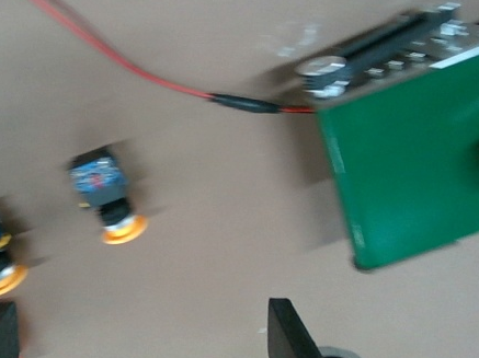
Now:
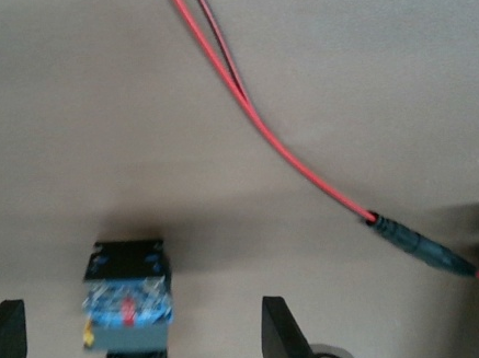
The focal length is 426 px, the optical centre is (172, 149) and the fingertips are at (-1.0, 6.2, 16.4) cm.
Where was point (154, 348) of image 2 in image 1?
[118, 197]
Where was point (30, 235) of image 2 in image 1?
[40, 164]
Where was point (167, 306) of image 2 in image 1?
[117, 173]
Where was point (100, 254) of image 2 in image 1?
[76, 159]
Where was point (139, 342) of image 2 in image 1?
[109, 196]
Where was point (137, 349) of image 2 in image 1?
[110, 200]
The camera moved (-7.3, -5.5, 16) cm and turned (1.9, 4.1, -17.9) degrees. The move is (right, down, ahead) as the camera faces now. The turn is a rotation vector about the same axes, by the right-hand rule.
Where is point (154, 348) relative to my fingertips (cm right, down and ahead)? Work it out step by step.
Same point in image 1: (118, 197)
Lens distortion: small
Without the rotation = (118, 197) rotated by (-1.9, -4.1, 17.9) degrees = (72, 188)
Disparity in y = 188 − 348 = -160 px
Pixels from centre = 188 − 149 = 39 px
Depth = (focal length × move down − pixels from centre × move ahead) / disparity = (426 × (-5.5) − 39 × 16) / (-160) = (-2343 − 624) / (-160) = -2967 / (-160) = 18.5 cm
Right of the camera = (x − centre x) × depth / focal length = (154 − 172) × 18.5 / 426 = -0.8 cm
Down from the camera = (y − centre y) × depth / focal length = (348 − 149) × 18.5 / 426 = 8.6 cm
From the fingertips = (right, down, depth) − fingertips = (-0.8, 8.6, 18.5) − (-1.0, 6.2, 16.4) = (0.2, 2.4, 2.1) cm
Between the fingers? no
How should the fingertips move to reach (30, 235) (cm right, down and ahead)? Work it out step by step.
Same point in image 1: (40, 164)
Lens distortion: small
Without the rotation = (40, 164) rotated by (-1.9, -4.1, 17.9) degrees = (6, 131)
Disparity in y = 131 − 235 = -104 px
Pixels from centre = 131 − 149 = -18 px
Depth = (focal length × move down − pixels from centre × move ahead) / disparity = (426 × (-5.5) − (-18) × 16) / (-104) = (-2343 − (-288)) / (-104) = -2055 / (-104) = 19.8 cm
Right of the camera = (x − centre x) × depth / focal length = (30 − 172) × 19.8 / 426 = -6.6 cm
Down from the camera = (y − centre y) × depth / focal length = (235 − 149) × 19.8 / 426 = 4.0 cm
From the fingertips = (right, down, depth) − fingertips = (-6.6, 4.0, 19.8) − (-1.0, 6.2, 16.4) = (-5.6, -2.2, 3.4) cm
Between the fingers? no
